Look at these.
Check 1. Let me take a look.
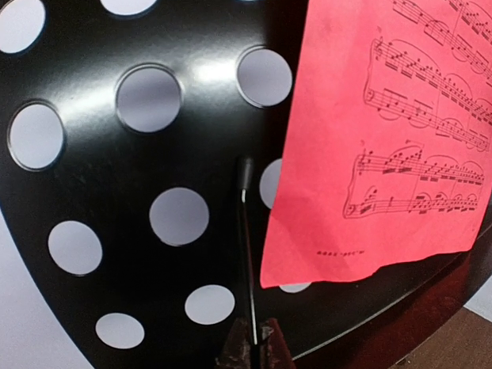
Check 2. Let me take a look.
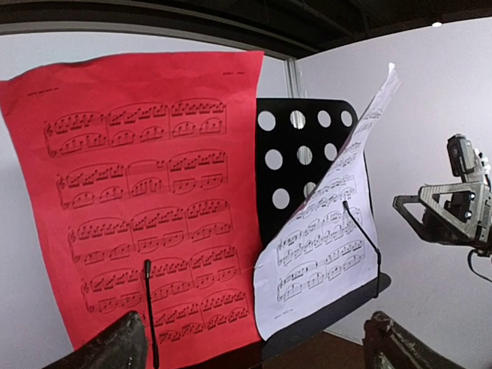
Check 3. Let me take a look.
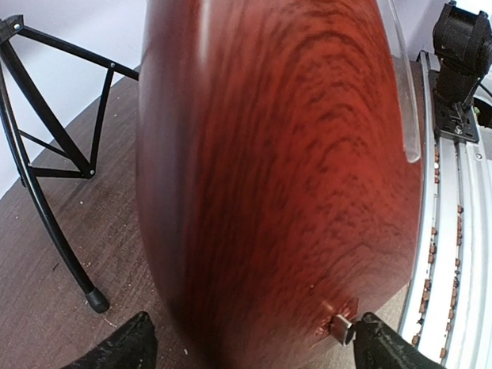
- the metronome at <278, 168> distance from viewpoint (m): 0.052
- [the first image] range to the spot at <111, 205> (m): 0.087
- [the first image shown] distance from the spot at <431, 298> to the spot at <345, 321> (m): 0.071
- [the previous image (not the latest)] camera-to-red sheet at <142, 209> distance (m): 0.209
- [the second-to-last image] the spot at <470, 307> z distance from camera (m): 0.491
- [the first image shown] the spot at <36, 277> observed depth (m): 0.081
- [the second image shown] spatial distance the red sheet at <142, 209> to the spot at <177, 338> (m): 0.123
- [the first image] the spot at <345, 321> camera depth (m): 0.138
